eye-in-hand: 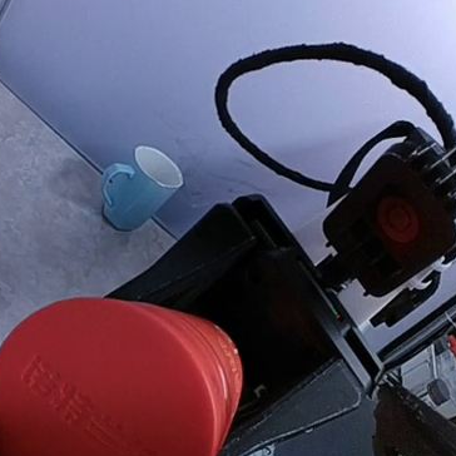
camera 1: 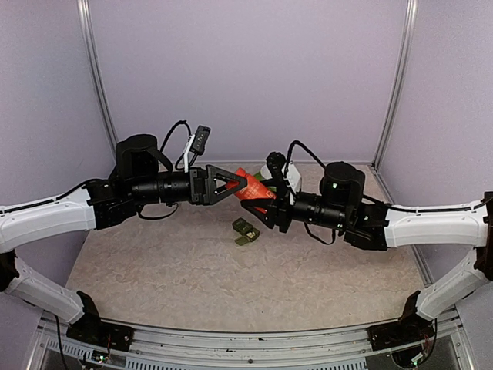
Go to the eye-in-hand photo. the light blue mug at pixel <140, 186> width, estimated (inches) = 3
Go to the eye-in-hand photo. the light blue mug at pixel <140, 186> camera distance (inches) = 23
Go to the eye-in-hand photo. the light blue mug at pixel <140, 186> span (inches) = 5
